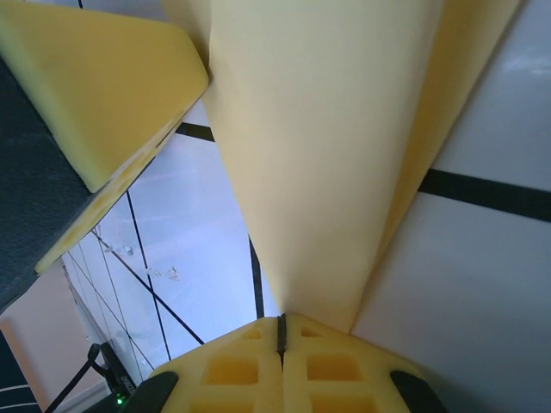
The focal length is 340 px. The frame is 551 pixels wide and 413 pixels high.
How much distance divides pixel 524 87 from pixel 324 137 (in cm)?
3.0

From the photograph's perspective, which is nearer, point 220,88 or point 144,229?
point 220,88

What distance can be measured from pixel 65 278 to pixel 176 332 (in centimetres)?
51.9

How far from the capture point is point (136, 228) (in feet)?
0.581

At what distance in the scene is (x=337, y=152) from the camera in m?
0.061

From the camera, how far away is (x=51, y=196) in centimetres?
6.1

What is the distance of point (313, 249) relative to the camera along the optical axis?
75 millimetres

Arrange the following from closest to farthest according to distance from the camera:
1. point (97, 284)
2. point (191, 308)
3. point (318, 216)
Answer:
point (318, 216) → point (191, 308) → point (97, 284)

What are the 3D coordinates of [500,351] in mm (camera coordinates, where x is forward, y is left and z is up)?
(52, -35, -22)

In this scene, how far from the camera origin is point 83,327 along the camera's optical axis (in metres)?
0.648

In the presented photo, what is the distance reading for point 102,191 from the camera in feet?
0.222

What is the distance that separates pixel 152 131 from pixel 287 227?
3.6cm

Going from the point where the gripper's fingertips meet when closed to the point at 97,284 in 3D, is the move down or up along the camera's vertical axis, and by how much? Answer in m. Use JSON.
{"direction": "down", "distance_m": 0.042}

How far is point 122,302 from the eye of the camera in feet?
0.903

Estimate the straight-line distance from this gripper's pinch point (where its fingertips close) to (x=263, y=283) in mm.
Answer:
15

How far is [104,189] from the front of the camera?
68 mm

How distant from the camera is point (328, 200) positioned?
0.066 metres

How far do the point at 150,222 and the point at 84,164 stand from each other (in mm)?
99

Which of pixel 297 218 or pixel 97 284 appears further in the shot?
pixel 97 284

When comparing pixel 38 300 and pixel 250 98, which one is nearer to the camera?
pixel 250 98

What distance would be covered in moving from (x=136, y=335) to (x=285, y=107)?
0.888ft

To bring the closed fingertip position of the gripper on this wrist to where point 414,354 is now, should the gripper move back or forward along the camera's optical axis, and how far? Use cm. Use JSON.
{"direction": "back", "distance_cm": 2.8}

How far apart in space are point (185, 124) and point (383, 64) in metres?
0.068

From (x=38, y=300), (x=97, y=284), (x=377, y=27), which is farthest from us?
(x=38, y=300)

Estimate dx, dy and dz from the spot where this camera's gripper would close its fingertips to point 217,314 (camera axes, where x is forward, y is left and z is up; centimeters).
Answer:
(3.9, 2.5, -0.6)

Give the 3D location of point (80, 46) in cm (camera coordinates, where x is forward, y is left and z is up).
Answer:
(6.0, 3.5, 3.0)

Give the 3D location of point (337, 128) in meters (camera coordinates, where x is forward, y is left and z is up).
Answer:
(0.059, -0.011, 0.014)
